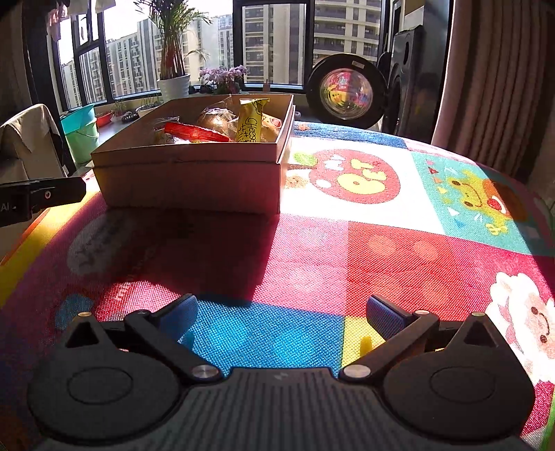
[request] Locate the round washer door with one point.
[reply] column 347, row 92
[request] What's the distance to point column 395, row 124 from the camera position? Tell me briefly.
[reply] The camera is 113.5 centimeters from point column 395, row 124.
[request] Point column 185, row 308 is how far from the camera? Tell me briefly.
[reply] The camera is 11.0 centimeters from point column 185, row 308.
[request] Point to a yellow cheese stick wrapper, then give the depth in centimetres.
[reply] column 250, row 121, 25.1 centimeters
